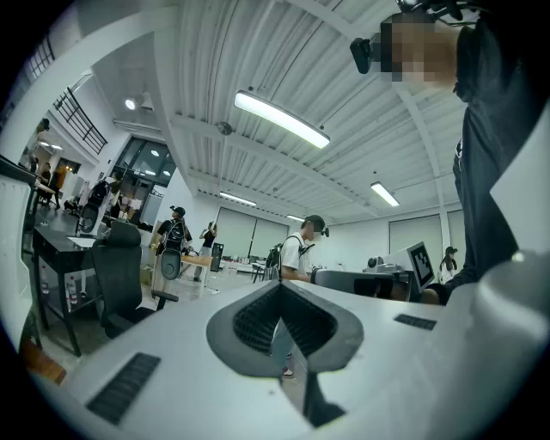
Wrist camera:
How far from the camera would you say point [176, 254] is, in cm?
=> It's about 160.0 centimetres away.
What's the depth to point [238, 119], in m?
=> 1.661 metres or so.
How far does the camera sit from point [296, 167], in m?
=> 2.394 metres or so.
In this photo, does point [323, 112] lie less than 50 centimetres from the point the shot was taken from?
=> No
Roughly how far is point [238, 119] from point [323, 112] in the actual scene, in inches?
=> Approximately 48.9 inches.
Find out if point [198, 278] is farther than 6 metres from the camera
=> No
